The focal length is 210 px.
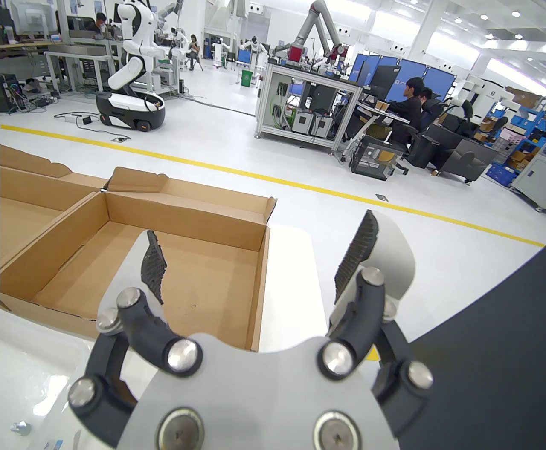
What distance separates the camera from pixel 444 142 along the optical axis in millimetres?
3171

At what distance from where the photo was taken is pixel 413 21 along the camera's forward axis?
16.285 ft

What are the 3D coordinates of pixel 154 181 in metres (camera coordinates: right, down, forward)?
(-0.290, -0.096, 0.545)

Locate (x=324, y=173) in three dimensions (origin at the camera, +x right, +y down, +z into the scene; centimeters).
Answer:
(72.9, -52.8, 246.0)

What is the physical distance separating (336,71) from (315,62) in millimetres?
620

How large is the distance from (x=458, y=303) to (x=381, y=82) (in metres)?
2.468

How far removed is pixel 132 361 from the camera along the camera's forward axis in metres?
0.235

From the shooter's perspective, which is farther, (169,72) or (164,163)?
(169,72)

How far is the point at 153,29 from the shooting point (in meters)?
2.143

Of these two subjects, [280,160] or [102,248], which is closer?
[102,248]

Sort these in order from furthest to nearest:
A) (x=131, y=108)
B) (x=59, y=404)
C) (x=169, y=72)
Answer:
(x=169, y=72)
(x=131, y=108)
(x=59, y=404)

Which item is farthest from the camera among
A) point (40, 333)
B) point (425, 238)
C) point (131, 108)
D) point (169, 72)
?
point (169, 72)

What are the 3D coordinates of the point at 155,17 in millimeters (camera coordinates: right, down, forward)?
(-1188, -2217, 2133)

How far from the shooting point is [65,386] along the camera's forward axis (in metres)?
0.205

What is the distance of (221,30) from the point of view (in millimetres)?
5347

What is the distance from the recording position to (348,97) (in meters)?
2.721

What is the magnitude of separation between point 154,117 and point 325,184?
82.56 inches

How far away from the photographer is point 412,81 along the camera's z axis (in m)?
2.548

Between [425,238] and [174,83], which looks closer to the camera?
[425,238]

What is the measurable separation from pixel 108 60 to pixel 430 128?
5.010 meters

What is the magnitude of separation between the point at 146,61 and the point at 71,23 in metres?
2.531

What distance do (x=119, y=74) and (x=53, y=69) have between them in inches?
73.04

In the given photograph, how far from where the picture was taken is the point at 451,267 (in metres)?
1.603
